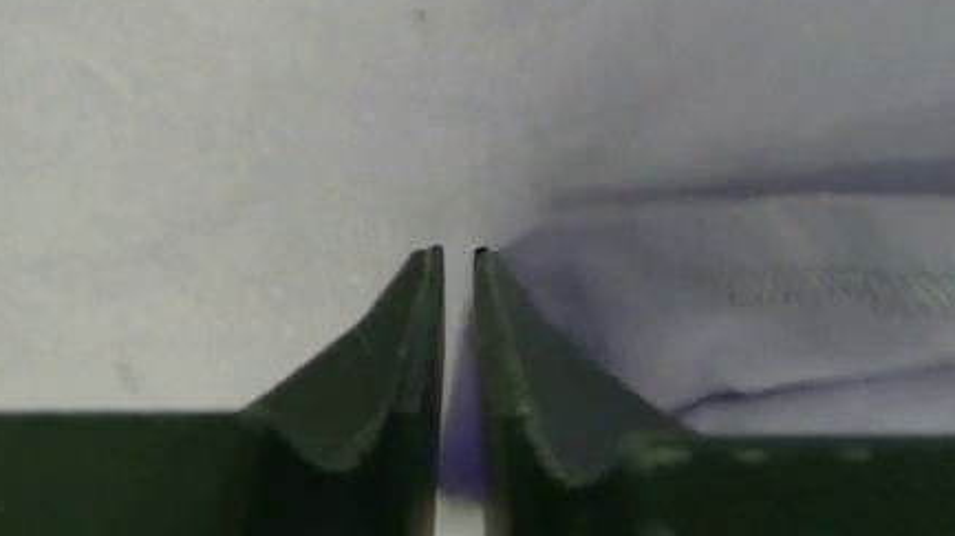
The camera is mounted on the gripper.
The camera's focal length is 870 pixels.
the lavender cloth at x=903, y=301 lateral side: right
